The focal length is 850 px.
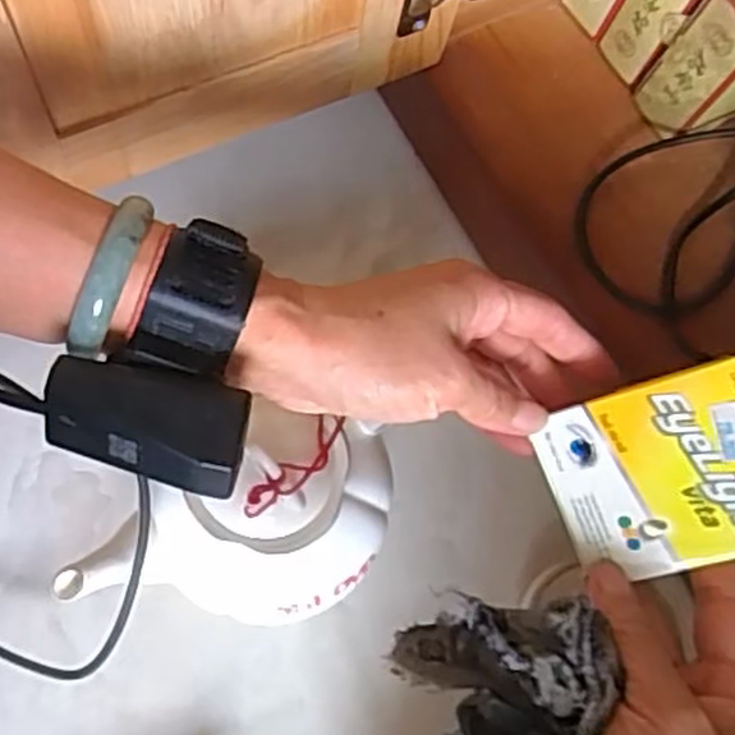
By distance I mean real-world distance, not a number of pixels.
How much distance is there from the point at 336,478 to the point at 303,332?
149 millimetres

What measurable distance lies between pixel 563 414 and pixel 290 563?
0.562 feet

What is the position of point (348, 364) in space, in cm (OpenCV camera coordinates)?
(-0.8, -0.2, 30.6)

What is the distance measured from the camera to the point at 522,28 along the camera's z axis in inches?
21.27

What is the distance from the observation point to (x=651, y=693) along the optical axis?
0.315m

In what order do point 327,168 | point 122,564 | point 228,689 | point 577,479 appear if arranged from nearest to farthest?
point 577,479, point 122,564, point 228,689, point 327,168

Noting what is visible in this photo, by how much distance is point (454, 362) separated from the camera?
31.8cm

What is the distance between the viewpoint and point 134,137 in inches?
17.43

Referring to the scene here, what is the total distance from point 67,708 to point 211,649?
86 mm

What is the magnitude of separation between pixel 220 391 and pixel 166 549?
0.203 meters

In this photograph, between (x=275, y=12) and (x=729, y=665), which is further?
(x=275, y=12)

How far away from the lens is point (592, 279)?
0.508 meters

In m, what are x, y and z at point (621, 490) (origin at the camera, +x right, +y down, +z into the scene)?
(0.095, 0.044, 0.353)

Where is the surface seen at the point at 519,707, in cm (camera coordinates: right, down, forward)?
(5.2, 11.9, 33.8)

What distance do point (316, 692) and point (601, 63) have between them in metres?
0.413

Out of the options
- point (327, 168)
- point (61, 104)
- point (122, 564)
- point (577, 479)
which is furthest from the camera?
point (327, 168)

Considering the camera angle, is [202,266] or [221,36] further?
[221,36]

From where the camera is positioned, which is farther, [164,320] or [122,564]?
[122,564]

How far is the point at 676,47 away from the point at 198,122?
271 mm

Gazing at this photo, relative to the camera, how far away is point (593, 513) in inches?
14.02

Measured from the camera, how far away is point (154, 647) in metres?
0.506

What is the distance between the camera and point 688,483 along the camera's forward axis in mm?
347

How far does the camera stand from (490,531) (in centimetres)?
54.5
